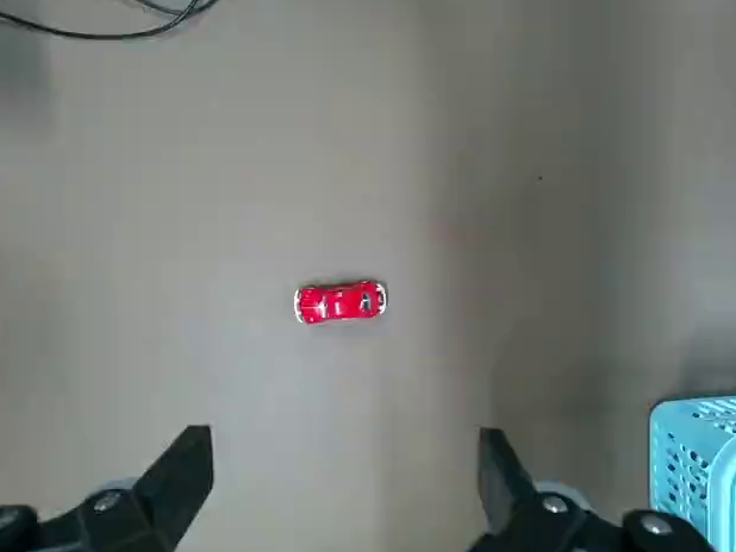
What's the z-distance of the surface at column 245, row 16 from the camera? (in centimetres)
Depth: 58.0 centimetres.
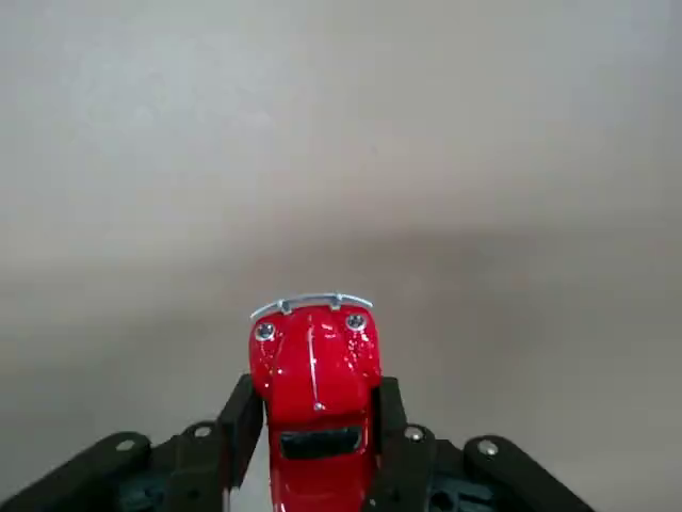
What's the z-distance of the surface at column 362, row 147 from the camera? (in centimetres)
Depth: 27.6 centimetres.
